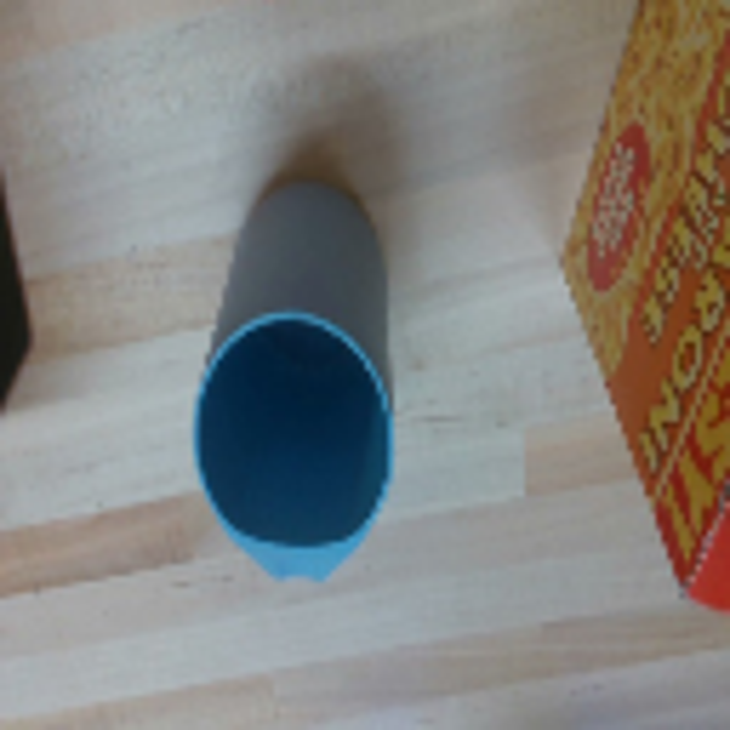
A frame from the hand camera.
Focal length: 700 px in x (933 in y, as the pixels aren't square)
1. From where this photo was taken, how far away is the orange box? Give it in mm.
about 225 millimetres
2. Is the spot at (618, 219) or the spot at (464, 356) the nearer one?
the spot at (618, 219)
